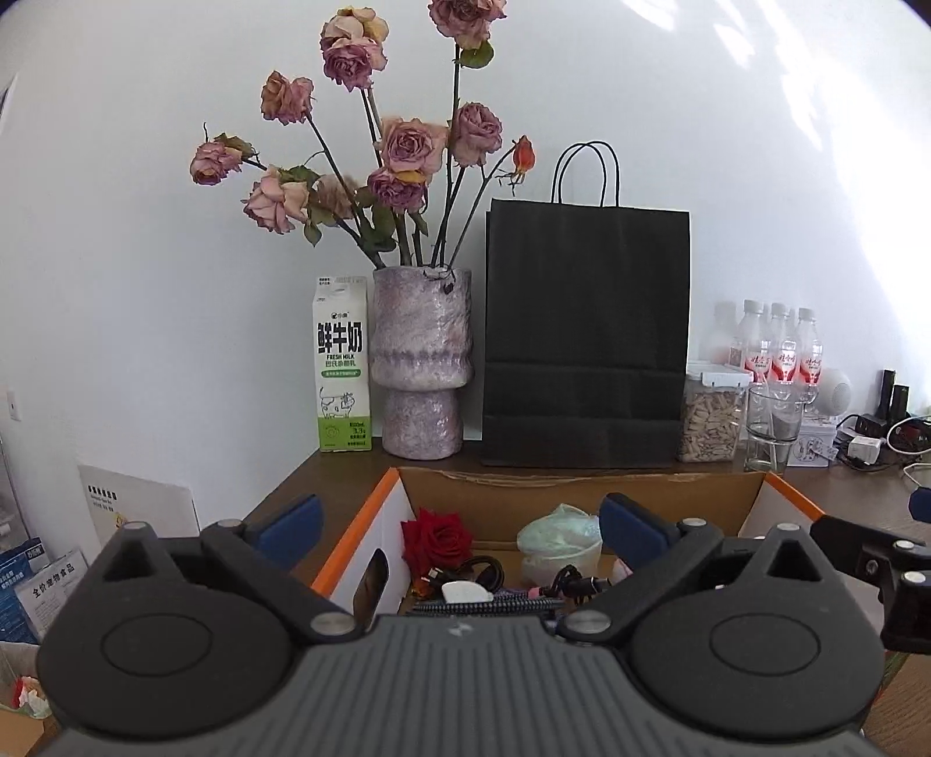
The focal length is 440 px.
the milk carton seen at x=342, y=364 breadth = 7.1 cm.
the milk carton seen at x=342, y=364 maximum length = 23.5 cm.
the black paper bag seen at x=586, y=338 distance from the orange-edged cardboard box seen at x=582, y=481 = 22.7 cm.
